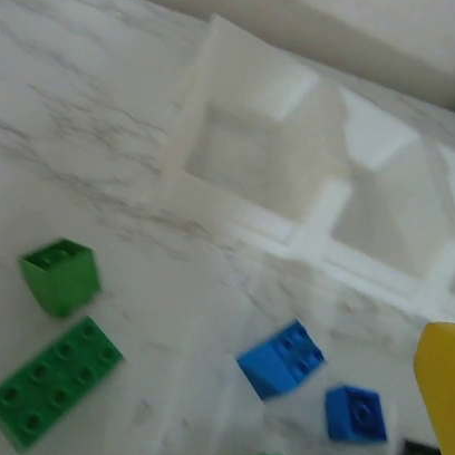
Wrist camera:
If a banner gradually covered the image from the bottom up, which of the blue brick @ x=281, y=358 or the small green brick @ x=60, y=273 would be hidden first?

The blue brick

For the small green brick @ x=60, y=273 to come early in a sideways sweep across the picture, which side should the sweep start on, left or right?

Left

If the gripper is at the image centre, which way, left or right, must it move in the image to reach the small green brick @ x=60, y=273?

Left

